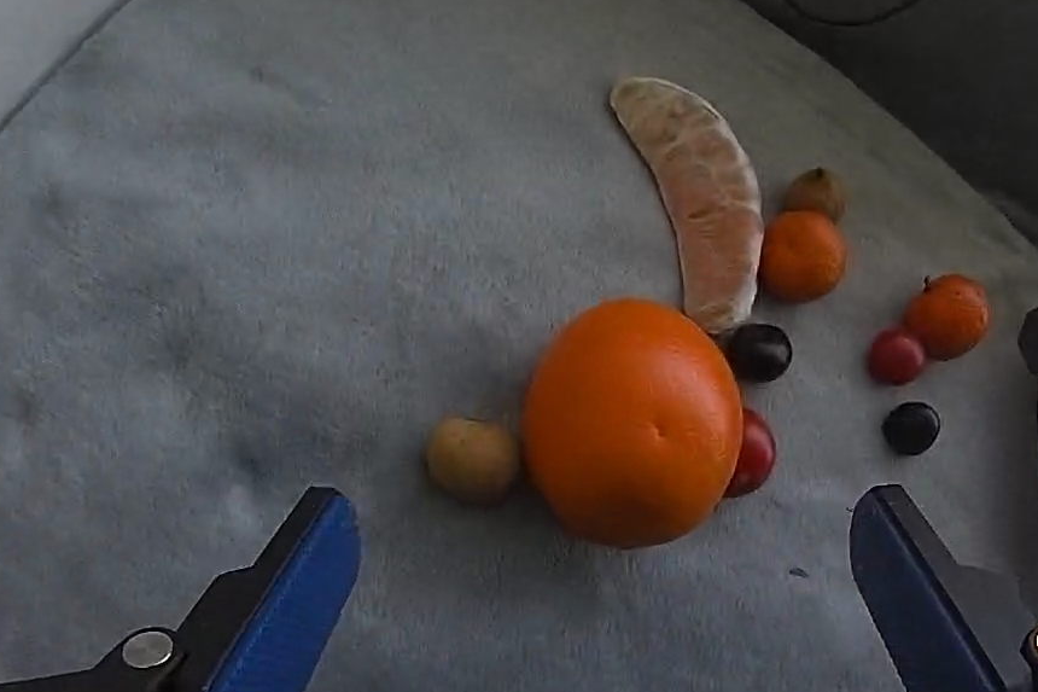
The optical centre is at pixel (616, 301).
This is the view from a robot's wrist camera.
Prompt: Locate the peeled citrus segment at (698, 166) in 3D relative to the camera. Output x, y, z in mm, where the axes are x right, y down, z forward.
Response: (36, -52, 295)

